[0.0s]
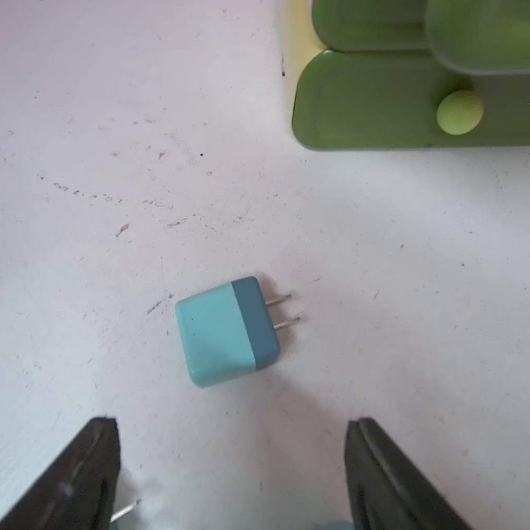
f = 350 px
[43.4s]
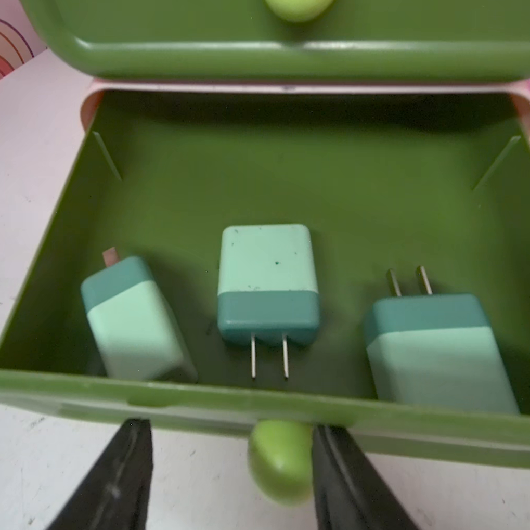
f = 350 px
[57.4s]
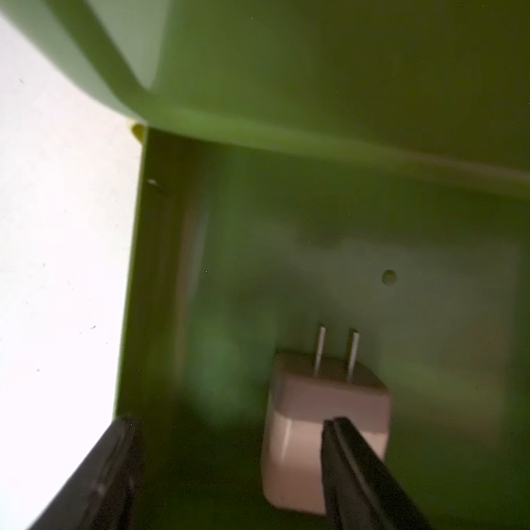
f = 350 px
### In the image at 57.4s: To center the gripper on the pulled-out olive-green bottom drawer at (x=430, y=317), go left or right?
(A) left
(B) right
B

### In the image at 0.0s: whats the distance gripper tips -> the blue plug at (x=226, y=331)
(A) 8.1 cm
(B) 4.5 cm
A

